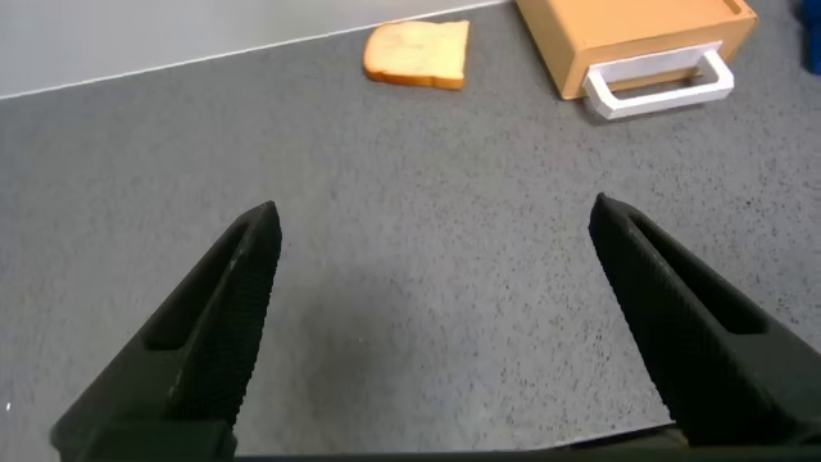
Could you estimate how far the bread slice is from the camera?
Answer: 52.6 centimetres
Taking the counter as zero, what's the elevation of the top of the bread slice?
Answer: 2.1 centimetres
